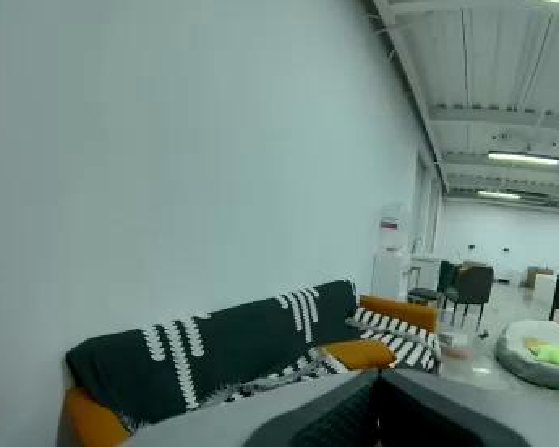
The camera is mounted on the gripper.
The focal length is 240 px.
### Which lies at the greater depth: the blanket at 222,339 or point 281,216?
Point 281,216.

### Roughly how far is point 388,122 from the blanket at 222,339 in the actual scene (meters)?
2.333 m.

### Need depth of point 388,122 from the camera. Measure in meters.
2.212 m.

